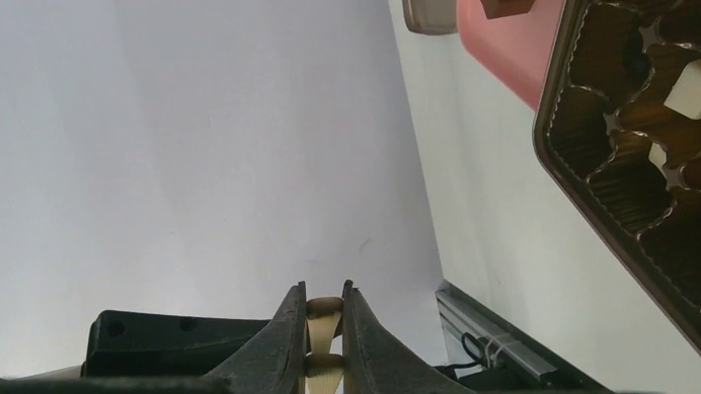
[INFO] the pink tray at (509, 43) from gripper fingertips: 333mm
